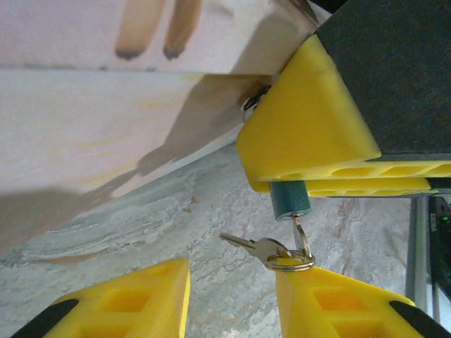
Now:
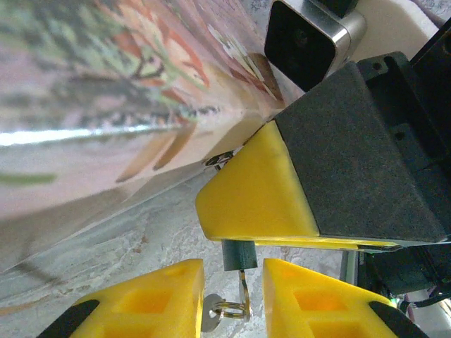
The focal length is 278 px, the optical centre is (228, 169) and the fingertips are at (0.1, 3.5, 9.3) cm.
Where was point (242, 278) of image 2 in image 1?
[296, 224]
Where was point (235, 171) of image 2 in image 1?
[275, 99]
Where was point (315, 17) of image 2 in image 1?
out of view
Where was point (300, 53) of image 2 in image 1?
out of view
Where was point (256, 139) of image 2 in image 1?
[296, 60]
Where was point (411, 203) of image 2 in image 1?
out of view
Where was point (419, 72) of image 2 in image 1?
out of view
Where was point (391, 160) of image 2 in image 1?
out of view
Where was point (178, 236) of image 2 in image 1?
[228, 198]
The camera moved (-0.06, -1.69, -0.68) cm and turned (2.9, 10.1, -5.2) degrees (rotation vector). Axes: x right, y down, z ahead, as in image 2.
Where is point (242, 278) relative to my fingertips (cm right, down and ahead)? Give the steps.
Same point in image 1: (296, 224)
Lens distortion: small
Without the rotation = (296, 224) rotated by (-2.9, -10.1, 5.2) degrees = (240, 241)
Parallax in y = 241 - 278 = -37 px
Pixels from centre = 241 - 169 = 72 px
Depth = (focal length × move down - pixels from centre × move ahead) / parallax = (278 × (-1.69) - 72 × (-0.68)) / (-37) = (-469.82 - (-48.96)) / (-37) = -420.86 / (-37) = 11.4 cm
Right of the camera = (x - centre x) × depth / focal length = (242 - 228) × 11.4 / 278 = 0.6 cm
Down from the camera = (y - centre y) × depth / focal length = (278 - 169) × 11.4 / 278 = 4.5 cm
From the fingertips = (right, down, depth) - fingertips = (0.6, 4.5, 11.4) - (0.1, 3.5, 9.3) = (0.5, 1.0, 2.1) cm
Is that point where the fingertips would close? no
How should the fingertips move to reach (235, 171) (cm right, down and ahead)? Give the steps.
Same point in image 1: (275, 99)
Lens distortion: small
Without the rotation = (275, 99) rotated by (-2.9, -10.1, 5.2) degrees = (231, 117)
Parallax in y = 117 - 171 = -54 px
Pixels from centre = 117 - 169 = -52 px
Depth = (focal length × move down - pixels from centre × move ahead) / parallax = (278 × (-1.69) - (-52) × (-0.68)) / (-54) = (-469.82 - 35.36) / (-54) = -505.18 / (-54) = 9.4 cm
Right of the camera = (x - centre x) × depth / focal length = (235 - 228) × 9.4 / 278 = 0.2 cm
Down from the camera = (y - centre y) × depth / focal length = (171 - 169) × 9.4 / 278 = 0.1 cm
From the fingertips = (right, down, depth) - fingertips = (0.2, 0.1, 9.4) - (0.1, 3.5, 9.3) = (0.1, -3.4, 0.1) cm
Is that point where the fingertips would close? no
